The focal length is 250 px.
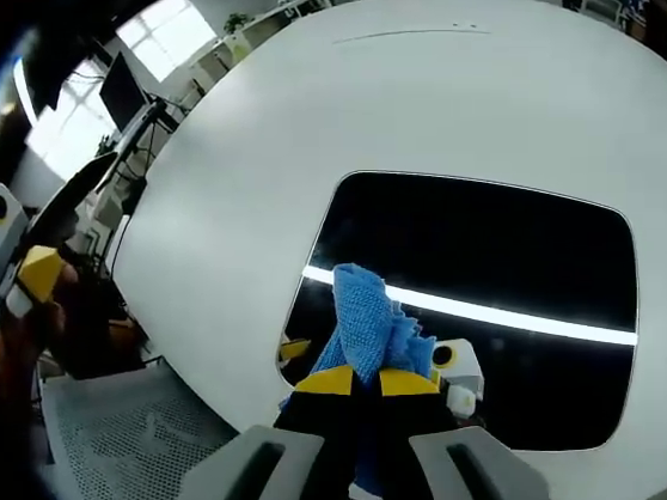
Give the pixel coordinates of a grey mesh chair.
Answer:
[135, 443]

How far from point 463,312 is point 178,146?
612 millimetres

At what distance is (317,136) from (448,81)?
6.15 inches

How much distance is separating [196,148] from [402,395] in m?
0.474

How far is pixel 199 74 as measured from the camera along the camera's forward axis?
3.238 m

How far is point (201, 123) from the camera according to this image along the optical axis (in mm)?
456

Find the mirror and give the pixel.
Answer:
(494,239)

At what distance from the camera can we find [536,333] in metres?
0.095

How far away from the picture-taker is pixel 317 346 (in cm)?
14.4

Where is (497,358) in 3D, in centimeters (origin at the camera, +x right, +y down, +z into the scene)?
(8.3, 5.6, 10.0)

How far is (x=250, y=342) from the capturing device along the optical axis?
6.65 inches

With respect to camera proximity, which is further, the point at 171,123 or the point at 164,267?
the point at 171,123

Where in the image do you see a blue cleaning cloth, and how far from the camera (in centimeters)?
(368,317), 10.5 centimeters

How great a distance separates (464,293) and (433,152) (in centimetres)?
11.2

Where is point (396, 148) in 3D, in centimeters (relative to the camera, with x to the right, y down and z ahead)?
(5.0, -8.3, 18.9)

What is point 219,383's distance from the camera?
166 mm

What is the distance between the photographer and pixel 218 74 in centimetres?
340.9

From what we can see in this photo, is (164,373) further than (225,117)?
No

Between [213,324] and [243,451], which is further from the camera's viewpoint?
[213,324]

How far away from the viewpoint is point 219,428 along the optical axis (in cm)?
14.9
